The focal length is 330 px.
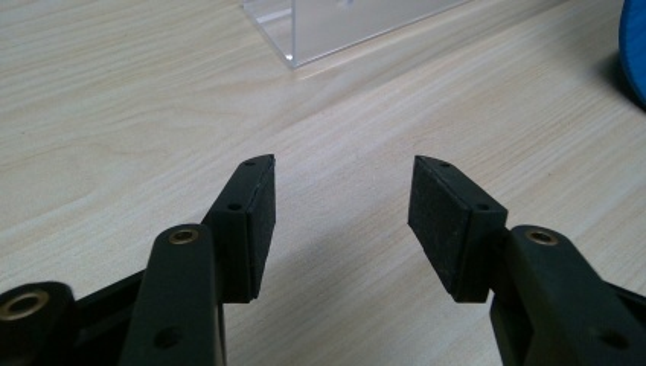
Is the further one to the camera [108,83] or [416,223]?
[108,83]

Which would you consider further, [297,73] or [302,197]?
[297,73]

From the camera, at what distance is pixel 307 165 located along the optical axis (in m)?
0.15

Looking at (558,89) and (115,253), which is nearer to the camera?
(115,253)

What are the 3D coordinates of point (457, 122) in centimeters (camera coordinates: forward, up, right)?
(16.9, 3.1, 6.9)

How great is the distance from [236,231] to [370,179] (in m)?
0.09

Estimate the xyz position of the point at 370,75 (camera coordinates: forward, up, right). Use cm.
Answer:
(18.0, 5.9, 2.6)

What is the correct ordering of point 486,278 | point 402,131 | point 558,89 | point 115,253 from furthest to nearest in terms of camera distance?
point 558,89, point 402,131, point 115,253, point 486,278

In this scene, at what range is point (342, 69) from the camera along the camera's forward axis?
0.18 m

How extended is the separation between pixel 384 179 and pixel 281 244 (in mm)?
55

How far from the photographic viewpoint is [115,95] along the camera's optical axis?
0.16 metres

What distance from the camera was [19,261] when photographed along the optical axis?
4.78 inches

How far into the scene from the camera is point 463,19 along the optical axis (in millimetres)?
210

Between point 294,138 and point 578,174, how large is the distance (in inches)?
5.42

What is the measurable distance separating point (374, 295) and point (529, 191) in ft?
0.29

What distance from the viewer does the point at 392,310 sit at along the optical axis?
4.82 inches

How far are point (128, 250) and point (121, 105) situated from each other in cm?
7.5

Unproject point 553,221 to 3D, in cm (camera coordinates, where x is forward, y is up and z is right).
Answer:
(14.5, -1.7, 10.2)

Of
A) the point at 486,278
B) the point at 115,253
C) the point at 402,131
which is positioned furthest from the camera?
the point at 402,131

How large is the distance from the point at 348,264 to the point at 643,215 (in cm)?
13.8

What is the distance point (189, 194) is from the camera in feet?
0.46

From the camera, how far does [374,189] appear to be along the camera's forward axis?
14.6 centimetres

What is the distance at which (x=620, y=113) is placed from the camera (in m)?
0.18
